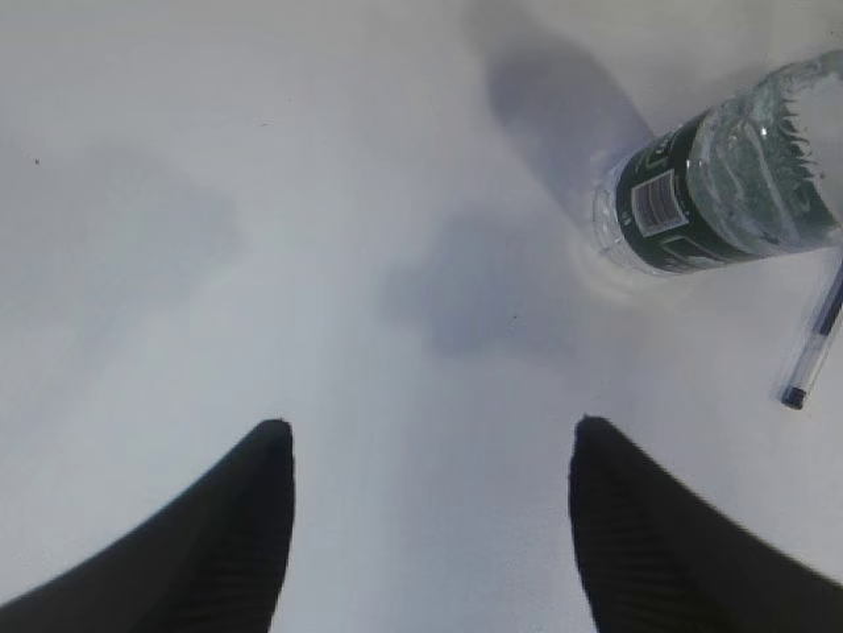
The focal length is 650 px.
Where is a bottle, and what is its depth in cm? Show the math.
Location: (742, 185)
Opposite edges: (712, 110), (741, 261)
Size in pixels = sqrt((741 - 712)^2 + (261 - 110)^2) = 154 px
Real size ≈ 5.2 cm
Depth = focal length * real size / size in pixels = 650 * 5.2 / 154 = 21.9 cm
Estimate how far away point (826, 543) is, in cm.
31.3
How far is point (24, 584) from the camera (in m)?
0.242
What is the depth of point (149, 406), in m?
0.255
